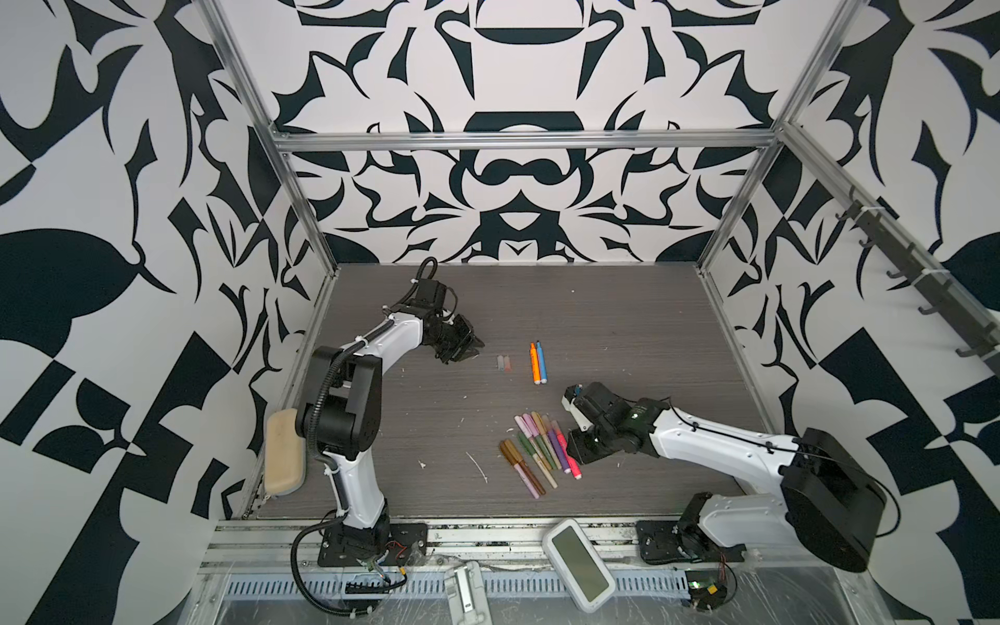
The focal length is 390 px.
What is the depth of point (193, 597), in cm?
70.8
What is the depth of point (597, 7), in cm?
76.1
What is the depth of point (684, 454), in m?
0.57
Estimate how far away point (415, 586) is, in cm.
71.2
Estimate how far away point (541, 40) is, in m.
0.81
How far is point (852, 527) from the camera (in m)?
0.42
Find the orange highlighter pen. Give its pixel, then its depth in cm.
(536, 364), 99.2 cm
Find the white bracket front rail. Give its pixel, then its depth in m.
(468, 604), 0.675 m
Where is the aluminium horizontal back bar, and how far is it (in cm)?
(275, 137), 92.8 cm
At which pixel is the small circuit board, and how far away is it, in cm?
(707, 588), 71.4 cm
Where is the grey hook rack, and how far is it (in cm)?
(945, 298), 56.1 cm
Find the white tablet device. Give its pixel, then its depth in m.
(579, 568), 0.690 m
